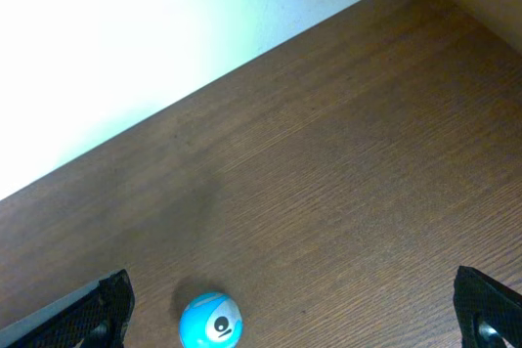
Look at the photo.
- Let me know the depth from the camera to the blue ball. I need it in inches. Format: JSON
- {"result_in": 11.1}
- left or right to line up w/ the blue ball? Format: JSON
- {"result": "left"}
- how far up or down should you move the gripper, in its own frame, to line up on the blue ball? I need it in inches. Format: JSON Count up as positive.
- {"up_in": -6.7}
